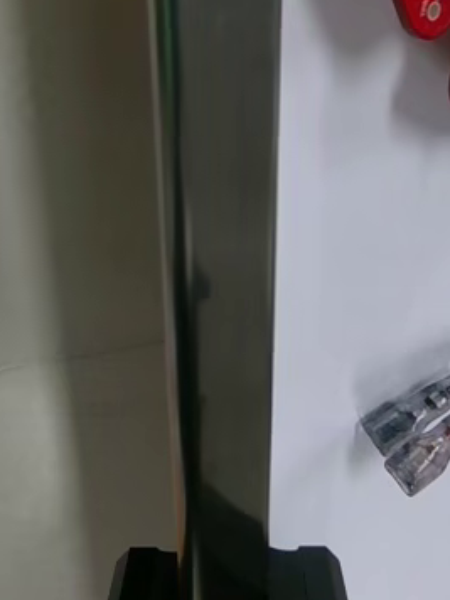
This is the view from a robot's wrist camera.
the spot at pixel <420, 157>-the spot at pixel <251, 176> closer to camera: spot at pixel <251, 176>
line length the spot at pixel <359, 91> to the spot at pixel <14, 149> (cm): 5.9
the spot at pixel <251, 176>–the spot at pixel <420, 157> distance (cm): 6.6
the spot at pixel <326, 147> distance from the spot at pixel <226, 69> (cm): 5.4
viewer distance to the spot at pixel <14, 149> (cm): 9.6
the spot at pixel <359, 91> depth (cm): 11.4
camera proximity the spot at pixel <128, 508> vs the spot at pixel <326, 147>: spot at pixel <326, 147>
